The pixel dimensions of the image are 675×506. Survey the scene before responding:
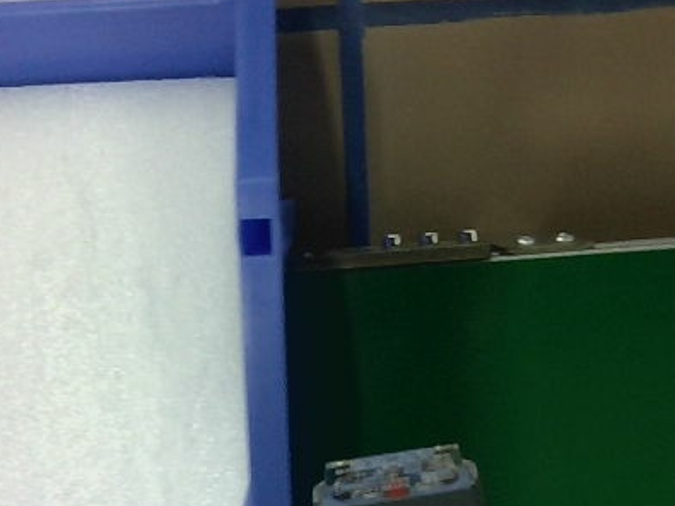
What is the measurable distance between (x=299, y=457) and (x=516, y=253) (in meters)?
0.111

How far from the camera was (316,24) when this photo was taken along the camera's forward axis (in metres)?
0.351

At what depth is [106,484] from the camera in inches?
13.10

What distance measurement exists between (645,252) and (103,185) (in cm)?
21.2

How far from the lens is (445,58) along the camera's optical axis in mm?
354

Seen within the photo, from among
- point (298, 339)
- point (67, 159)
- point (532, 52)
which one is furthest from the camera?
point (532, 52)

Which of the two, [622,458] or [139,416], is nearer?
[622,458]

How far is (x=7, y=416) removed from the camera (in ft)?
1.079

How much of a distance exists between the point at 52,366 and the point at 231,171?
11.0cm

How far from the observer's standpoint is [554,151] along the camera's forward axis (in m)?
0.358

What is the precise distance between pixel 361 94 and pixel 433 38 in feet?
0.129

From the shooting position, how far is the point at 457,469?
0.170 m

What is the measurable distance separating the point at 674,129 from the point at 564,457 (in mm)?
160

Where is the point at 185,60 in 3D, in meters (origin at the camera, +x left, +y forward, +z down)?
(0.059, 0.315, -0.074)

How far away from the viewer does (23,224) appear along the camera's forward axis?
32.4 centimetres

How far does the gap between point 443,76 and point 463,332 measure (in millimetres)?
124

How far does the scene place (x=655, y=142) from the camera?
359 mm

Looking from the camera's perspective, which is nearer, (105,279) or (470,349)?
(470,349)

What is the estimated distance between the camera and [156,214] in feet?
1.064

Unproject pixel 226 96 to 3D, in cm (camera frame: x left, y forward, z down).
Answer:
(4.4, 32.3, -6.2)

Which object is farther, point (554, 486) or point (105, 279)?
point (105, 279)

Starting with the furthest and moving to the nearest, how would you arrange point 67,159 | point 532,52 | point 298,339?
1. point 532,52
2. point 67,159
3. point 298,339

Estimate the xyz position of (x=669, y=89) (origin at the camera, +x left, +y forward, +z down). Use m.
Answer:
(-0.148, 0.357, -0.072)
